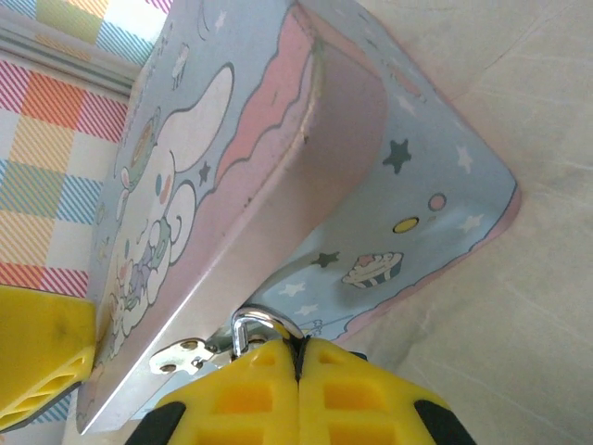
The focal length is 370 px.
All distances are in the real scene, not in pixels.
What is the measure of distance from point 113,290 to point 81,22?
2.069 ft

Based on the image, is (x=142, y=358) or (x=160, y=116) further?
(x=160, y=116)

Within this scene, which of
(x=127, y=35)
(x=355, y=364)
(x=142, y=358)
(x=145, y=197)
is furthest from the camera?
(x=127, y=35)

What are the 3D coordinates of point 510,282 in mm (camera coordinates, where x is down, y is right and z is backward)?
(15, 58, -96)

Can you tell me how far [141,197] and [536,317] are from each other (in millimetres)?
125

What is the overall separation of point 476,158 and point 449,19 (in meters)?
0.075

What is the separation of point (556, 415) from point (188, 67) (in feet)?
0.435

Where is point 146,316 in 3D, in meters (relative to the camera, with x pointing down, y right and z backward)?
(0.026, -0.040, -0.100)

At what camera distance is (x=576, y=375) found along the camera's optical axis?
0.081 meters

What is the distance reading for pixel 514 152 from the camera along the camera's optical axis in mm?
101

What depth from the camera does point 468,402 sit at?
98 mm

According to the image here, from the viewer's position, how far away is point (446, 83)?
12.4 cm

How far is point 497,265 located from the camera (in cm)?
9.9

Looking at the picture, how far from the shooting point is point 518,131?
102 mm

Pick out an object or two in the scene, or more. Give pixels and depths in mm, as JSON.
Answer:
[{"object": "padlock", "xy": [248, 326], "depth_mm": 99}, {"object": "small metal hasp", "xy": [185, 354], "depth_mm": 104}]

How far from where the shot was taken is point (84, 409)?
141 millimetres

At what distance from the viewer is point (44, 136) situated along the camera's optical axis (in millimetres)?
664

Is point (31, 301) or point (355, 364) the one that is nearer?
point (355, 364)
